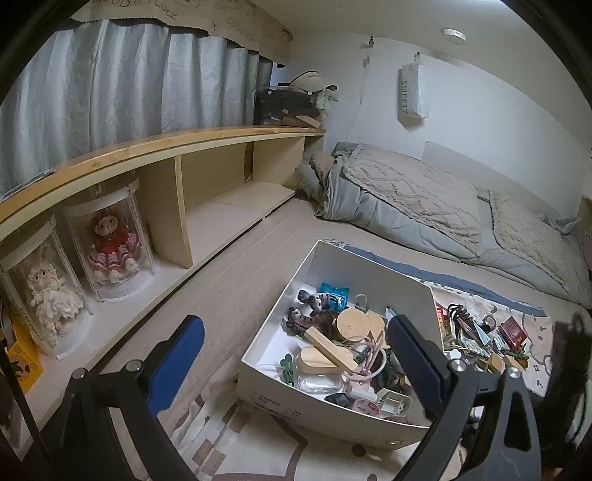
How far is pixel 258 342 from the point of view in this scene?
25.4cm

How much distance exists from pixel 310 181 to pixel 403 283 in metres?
0.616

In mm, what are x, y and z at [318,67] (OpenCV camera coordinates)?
(138, -1050, 960)

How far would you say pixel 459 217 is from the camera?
753 mm

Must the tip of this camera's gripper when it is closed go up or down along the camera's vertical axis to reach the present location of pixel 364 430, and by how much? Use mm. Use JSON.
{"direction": "down", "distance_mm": 169}

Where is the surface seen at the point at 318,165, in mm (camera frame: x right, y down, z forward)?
(102, -366, 895)

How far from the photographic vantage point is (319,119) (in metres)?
0.949

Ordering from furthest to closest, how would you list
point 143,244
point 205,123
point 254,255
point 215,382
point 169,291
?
point 205,123, point 254,255, point 169,291, point 143,244, point 215,382

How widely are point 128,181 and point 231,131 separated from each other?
0.828 ft

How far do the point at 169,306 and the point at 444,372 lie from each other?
1.537ft

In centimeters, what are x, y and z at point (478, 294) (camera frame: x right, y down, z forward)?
(57.5, 12.7, 52.4)

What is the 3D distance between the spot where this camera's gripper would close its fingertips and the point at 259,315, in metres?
0.314

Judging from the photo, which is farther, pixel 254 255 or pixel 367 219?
pixel 367 219

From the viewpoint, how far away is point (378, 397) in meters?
0.273

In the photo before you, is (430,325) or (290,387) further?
(430,325)

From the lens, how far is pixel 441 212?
0.775m

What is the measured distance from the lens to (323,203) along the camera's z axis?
2.681 feet

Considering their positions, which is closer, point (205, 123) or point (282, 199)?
point (205, 123)

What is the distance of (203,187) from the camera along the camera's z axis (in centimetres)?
76.2

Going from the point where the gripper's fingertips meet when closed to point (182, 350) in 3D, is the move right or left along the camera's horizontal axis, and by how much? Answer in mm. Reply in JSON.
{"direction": "left", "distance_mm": 47}

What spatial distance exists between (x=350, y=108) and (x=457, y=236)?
0.853 m

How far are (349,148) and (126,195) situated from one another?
42.49 inches

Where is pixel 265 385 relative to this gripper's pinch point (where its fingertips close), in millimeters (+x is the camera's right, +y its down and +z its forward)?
(-29, 103, 78)

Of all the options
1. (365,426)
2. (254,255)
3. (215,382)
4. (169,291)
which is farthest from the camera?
(254,255)

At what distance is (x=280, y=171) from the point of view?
1.001 metres

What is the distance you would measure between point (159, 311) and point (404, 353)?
1.474 ft

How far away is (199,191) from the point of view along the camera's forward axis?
0.748 m
